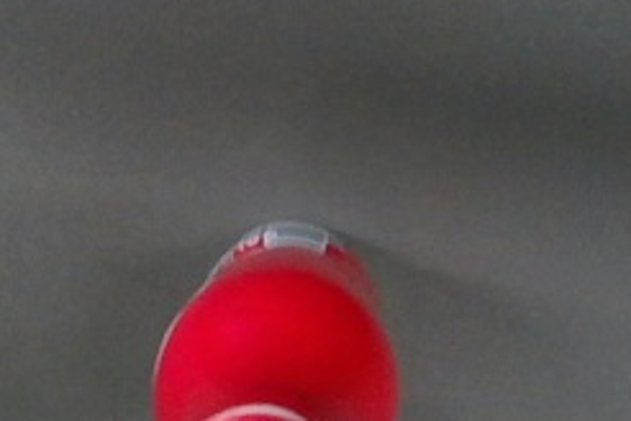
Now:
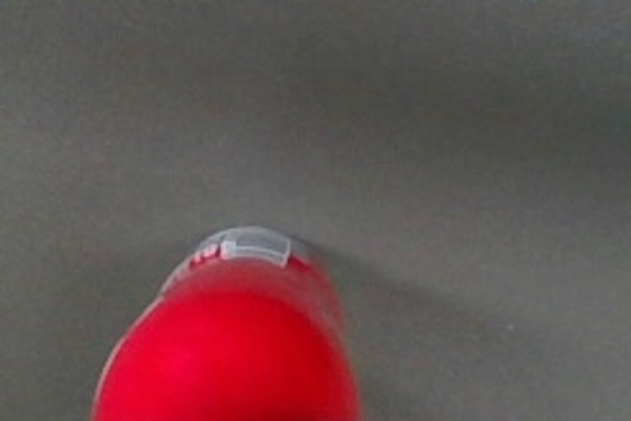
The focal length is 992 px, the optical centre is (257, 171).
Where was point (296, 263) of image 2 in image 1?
[334, 251]
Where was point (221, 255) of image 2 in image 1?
[264, 244]
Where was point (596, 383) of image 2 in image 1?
[616, 366]
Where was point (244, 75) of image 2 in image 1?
[278, 82]
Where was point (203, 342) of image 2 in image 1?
[261, 320]
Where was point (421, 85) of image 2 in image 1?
[445, 88]
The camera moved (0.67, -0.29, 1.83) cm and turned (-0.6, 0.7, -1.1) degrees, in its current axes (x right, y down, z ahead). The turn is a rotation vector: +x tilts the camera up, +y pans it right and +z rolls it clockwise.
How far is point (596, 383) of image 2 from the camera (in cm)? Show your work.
In image 1: (616, 366)
Lens distortion: small
Without the rotation = (616, 366) rotated by (0.6, -0.7, 1.1) degrees = (598, 361)
Shift in y = 361 - 383 = -22 px
Pixels from centre = 361 - 171 = 190 px
Depth = (focal length × move down - pixels from centre × move ahead) / shift = (992 × (-0.29) - 190 × 1.83) / (-22) = (-287.68 - 347.7) / (-22) = -635.38 / (-22) = 28.9 cm
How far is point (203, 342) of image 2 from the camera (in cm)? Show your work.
In image 1: (261, 320)
Lens distortion: small
Without the rotation = (261, 320) rotated by (0.6, -0.7, 1.1) degrees = (246, 309)
Shift in x = 246 - 203 = 43 px
Pixels from centre = 246 - 257 = -11 px
Depth = (focal length × move right - pixels from centre × move ahead) / shift = (992 × 0.67 - (-11) × 1.83) / 43 = (664.64 - (-20.13)) / 43 = 684.77 / 43 = 15.9 cm
